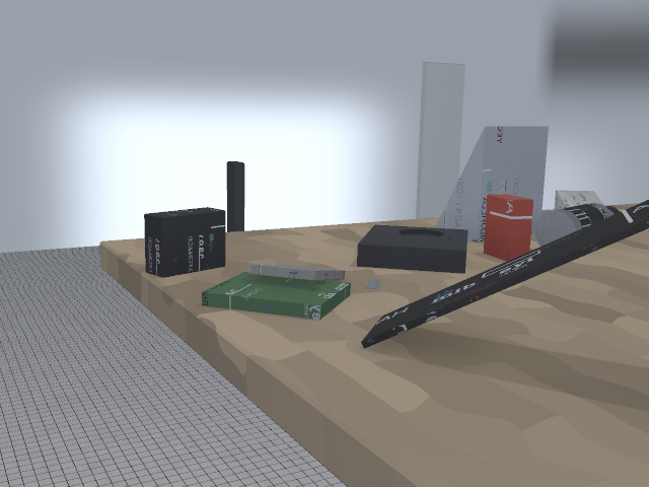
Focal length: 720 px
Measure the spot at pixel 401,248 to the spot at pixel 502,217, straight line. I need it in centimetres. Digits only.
12.0
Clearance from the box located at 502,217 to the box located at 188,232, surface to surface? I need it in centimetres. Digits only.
26.7
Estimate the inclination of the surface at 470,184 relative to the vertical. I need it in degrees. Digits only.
0
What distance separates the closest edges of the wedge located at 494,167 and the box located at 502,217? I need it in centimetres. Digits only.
5.2
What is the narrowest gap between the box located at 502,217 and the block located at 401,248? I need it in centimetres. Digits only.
1.7
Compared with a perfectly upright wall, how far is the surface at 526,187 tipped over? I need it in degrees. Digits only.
0
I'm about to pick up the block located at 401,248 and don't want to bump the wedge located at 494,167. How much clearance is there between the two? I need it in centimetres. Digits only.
4.6
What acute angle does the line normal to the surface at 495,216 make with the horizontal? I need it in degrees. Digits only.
0
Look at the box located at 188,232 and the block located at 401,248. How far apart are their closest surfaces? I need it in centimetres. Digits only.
12.0
